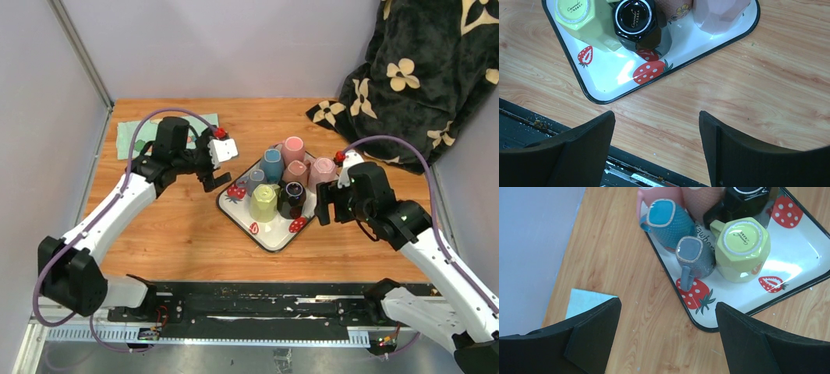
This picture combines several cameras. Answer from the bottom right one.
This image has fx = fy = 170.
**Question:** is the grey mug at (693,254) on the gripper's right side
**Answer:** Yes

**Question:** Quick check: fingertips to the grey mug at (693,254), along the approach axis, how far, in centimeters? Number only.
**Answer:** 12.2

